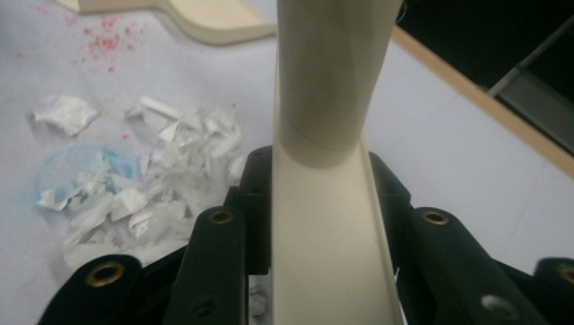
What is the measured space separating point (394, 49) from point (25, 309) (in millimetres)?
424

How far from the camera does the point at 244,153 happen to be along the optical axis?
21.3cm

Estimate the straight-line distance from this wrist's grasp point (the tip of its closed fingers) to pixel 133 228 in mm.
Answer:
110

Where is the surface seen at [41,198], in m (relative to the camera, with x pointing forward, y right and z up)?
(0.158, -0.133, -0.020)

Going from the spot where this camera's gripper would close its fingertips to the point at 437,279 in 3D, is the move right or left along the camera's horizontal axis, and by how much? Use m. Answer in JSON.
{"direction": "right", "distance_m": 0.020}

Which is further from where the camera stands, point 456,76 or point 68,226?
point 456,76

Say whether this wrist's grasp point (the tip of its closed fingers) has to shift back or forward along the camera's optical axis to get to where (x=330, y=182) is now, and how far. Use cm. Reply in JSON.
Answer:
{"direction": "back", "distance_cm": 2.8}

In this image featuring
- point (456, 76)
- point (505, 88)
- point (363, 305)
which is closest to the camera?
point (363, 305)

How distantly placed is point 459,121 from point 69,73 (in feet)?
1.215

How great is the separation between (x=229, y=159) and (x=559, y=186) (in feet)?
1.133

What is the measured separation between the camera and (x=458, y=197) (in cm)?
25.4

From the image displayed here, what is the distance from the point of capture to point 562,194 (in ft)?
0.988

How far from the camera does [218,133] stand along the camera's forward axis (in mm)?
213

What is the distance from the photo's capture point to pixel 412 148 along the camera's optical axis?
10.83 inches

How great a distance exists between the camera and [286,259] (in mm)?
69

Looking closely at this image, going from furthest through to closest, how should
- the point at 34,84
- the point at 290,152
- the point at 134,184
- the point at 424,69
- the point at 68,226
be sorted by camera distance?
the point at 424,69, the point at 34,84, the point at 134,184, the point at 68,226, the point at 290,152

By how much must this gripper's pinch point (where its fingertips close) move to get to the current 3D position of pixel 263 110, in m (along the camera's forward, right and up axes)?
(0.135, -0.028, 0.050)

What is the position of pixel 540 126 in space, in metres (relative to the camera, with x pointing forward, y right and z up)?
(1.347, 1.173, 0.164)

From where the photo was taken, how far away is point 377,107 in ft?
0.975

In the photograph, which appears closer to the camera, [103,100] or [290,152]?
[290,152]

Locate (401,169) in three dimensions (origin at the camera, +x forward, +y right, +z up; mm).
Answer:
(253, 99, -7)

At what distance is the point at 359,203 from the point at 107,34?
0.268 m

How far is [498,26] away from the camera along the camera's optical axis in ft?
4.415

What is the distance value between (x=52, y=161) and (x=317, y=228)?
176mm

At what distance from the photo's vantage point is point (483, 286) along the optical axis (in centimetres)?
5.2

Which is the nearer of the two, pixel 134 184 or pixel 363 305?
pixel 363 305

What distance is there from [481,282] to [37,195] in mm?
201
